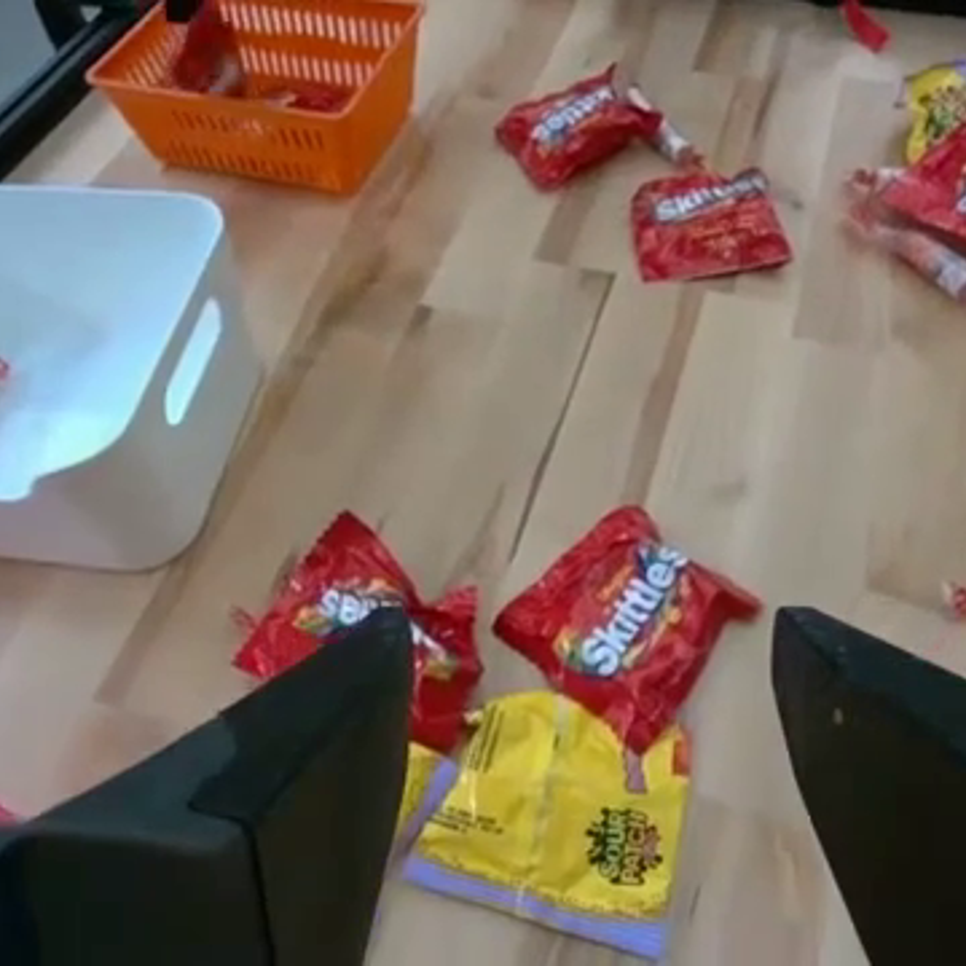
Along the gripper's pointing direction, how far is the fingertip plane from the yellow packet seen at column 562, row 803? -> Approx. 13.1cm.
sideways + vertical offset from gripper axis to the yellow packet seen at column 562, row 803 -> Right: 0.4cm, down: 13.4cm.
